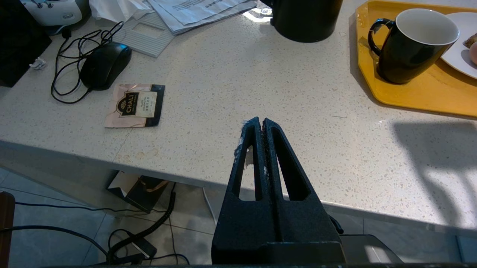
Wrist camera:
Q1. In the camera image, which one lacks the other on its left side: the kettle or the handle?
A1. the kettle

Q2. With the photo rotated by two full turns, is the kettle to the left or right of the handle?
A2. left

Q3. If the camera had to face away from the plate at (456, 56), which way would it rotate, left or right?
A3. left

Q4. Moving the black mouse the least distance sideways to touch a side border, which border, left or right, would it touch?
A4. left

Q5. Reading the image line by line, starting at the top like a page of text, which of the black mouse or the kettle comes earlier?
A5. the kettle

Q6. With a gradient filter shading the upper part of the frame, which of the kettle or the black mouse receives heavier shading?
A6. the kettle

